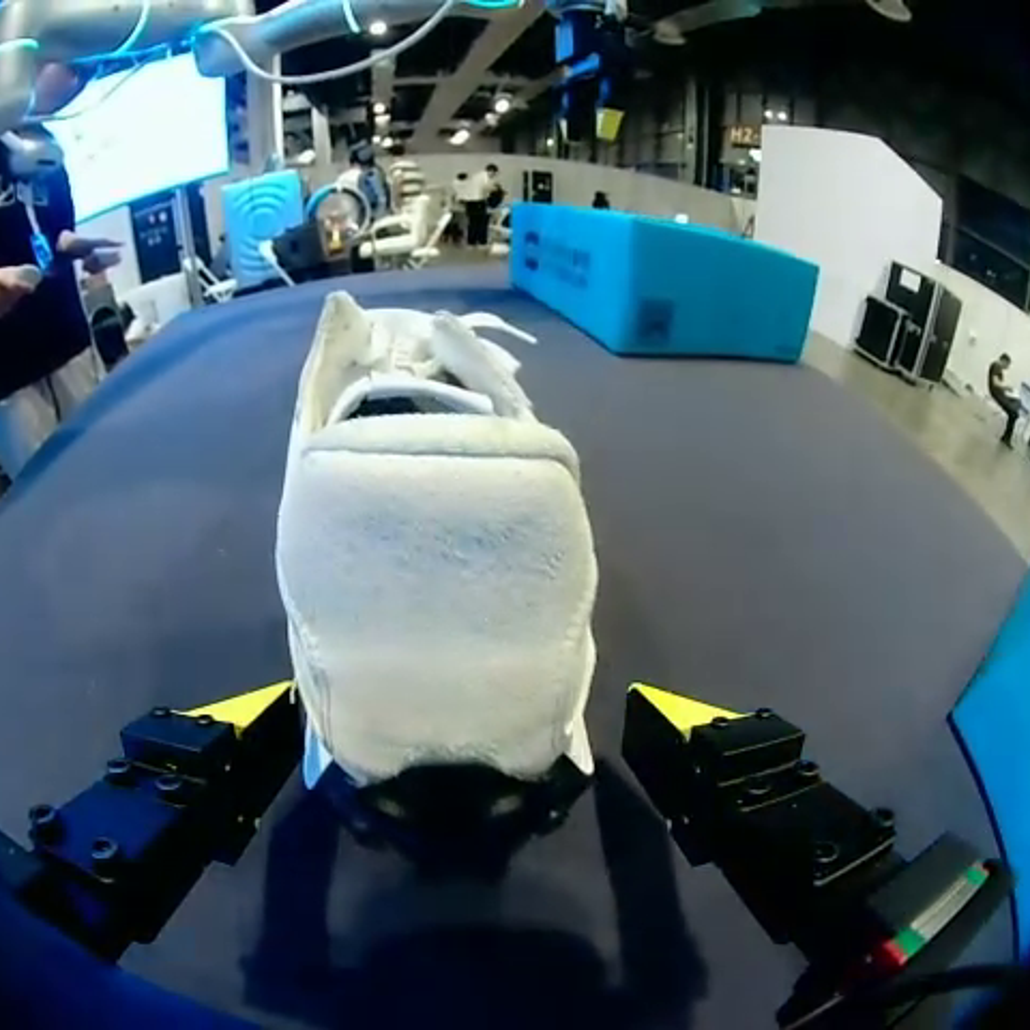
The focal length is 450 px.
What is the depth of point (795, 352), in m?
0.436
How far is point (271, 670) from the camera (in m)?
0.160
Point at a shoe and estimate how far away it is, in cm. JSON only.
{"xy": [438, 567], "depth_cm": 5.3}
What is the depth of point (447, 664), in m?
0.058
